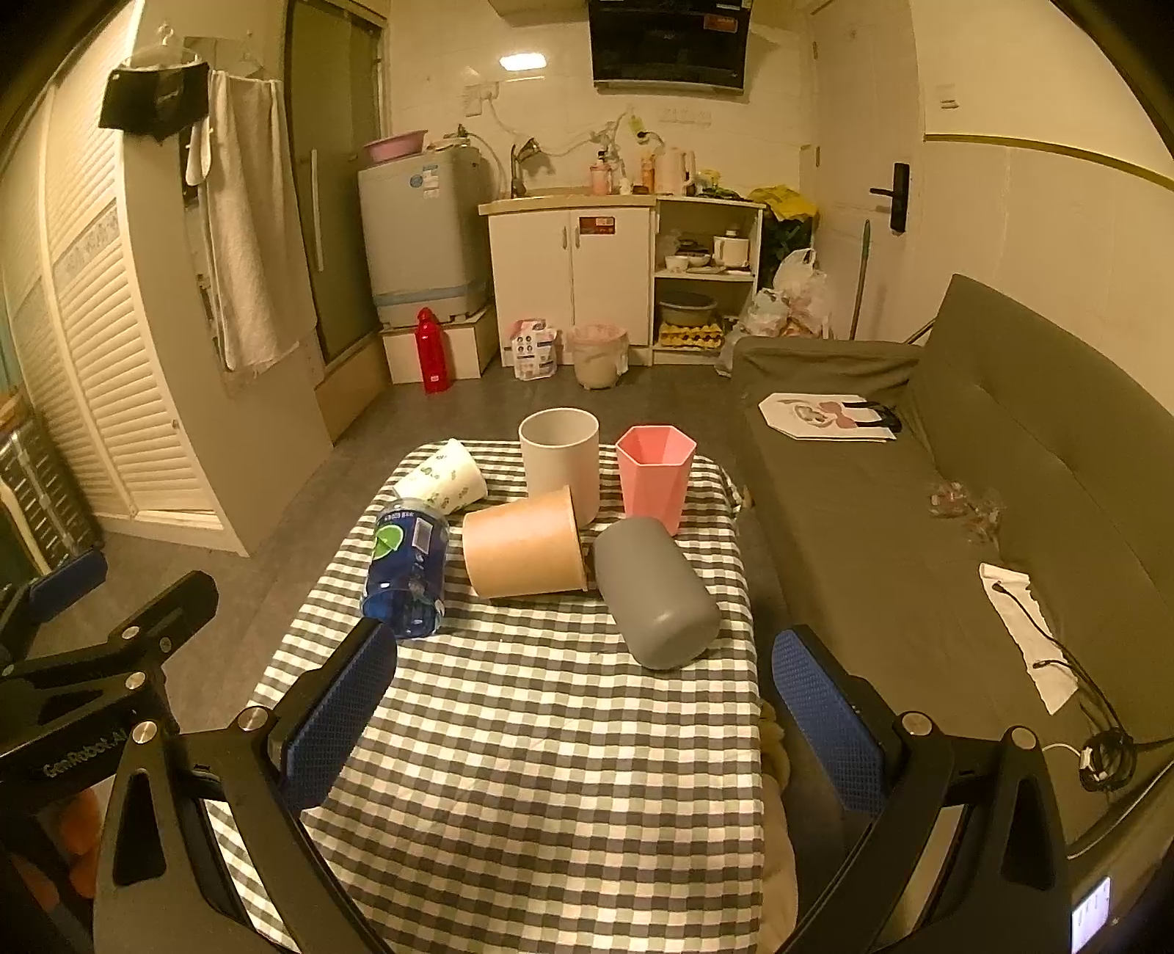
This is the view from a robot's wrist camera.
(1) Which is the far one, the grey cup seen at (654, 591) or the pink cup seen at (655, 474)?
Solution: I'd go with the pink cup.
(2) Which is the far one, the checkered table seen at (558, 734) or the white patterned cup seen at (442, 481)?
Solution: I'd go with the white patterned cup.
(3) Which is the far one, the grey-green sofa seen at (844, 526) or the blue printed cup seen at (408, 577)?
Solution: I'd go with the grey-green sofa.
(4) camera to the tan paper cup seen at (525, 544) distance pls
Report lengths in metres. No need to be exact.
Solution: 0.33 metres or so.
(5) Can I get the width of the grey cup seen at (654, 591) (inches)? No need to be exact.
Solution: Best guess: 3 inches.
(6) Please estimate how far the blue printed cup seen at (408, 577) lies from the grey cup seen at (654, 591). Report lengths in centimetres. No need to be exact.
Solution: The distance is about 18 centimetres.
